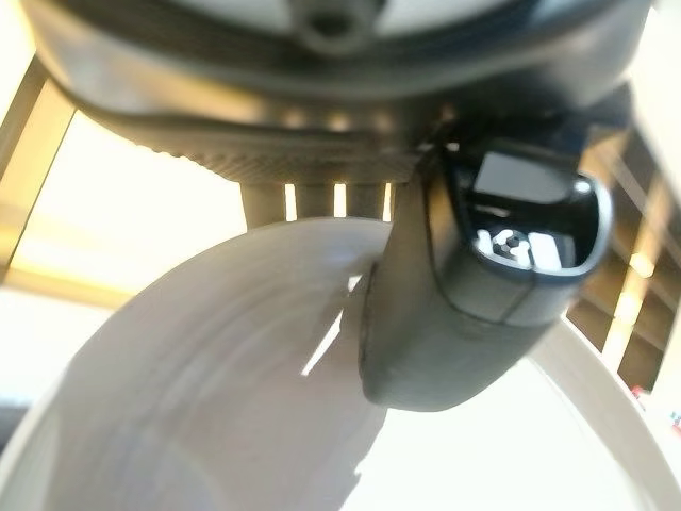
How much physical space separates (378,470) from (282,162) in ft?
0.296

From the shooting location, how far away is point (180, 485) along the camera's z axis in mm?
82

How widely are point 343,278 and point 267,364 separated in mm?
34

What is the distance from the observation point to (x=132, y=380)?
7.9 cm

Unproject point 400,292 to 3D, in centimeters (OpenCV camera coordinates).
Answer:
(1.0, 0.5, 6.9)

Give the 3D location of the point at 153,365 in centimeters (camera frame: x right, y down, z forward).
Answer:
(-5.0, 2.4, 8.2)

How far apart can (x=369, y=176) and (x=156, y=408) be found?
7.7 cm

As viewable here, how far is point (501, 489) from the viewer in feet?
0.348

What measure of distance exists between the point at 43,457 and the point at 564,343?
15.9 cm

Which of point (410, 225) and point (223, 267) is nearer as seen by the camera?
point (410, 225)

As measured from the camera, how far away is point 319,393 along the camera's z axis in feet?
0.327

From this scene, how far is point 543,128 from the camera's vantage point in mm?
53

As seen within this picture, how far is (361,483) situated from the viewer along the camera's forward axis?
0.311ft

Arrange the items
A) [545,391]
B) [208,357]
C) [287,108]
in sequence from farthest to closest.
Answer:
[545,391]
[208,357]
[287,108]

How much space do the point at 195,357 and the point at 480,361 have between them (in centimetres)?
7.2

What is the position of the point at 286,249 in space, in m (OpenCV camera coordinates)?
(-0.019, -0.006, 0.093)

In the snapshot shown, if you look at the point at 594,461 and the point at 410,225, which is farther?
the point at 594,461

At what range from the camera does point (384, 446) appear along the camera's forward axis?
0.332ft

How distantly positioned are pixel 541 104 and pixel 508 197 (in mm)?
15

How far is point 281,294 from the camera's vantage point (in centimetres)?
9.5

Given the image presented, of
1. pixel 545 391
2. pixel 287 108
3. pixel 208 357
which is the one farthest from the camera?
pixel 545 391

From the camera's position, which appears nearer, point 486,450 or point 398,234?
point 398,234

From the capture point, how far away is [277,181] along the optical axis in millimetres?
78
